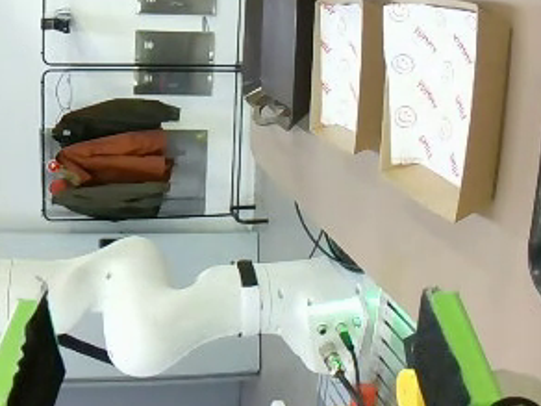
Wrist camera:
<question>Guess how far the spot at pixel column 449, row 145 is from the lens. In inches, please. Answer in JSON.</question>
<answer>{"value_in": 19.4}</answer>
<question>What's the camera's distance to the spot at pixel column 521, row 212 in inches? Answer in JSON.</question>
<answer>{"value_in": 16.3}</answer>
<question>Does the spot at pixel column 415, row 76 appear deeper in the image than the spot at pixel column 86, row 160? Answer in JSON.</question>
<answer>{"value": false}</answer>
